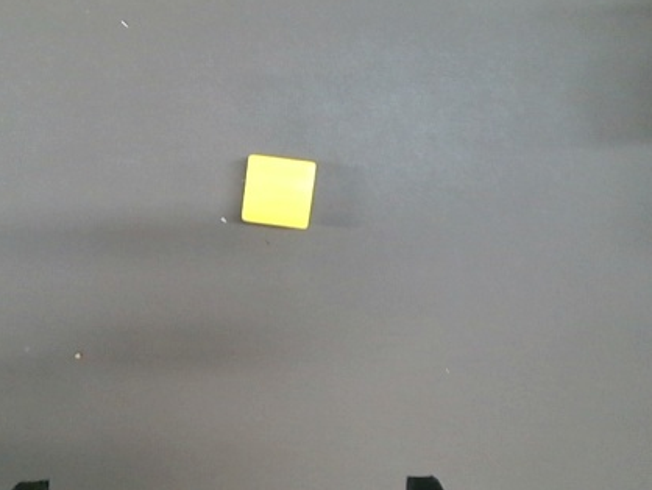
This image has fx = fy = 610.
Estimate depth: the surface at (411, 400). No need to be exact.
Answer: around 52 cm
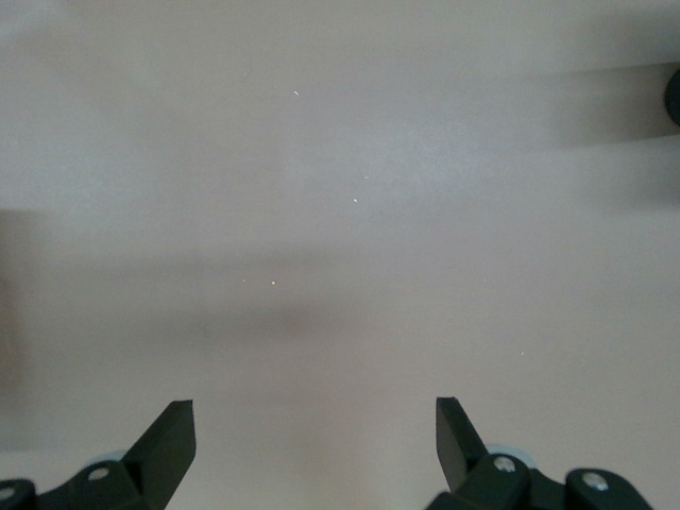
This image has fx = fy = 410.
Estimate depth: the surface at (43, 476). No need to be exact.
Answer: around 68 cm
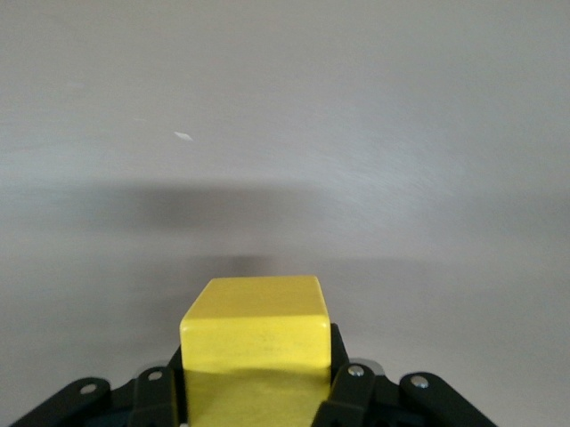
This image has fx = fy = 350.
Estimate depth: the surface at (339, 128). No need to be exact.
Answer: around 23 cm
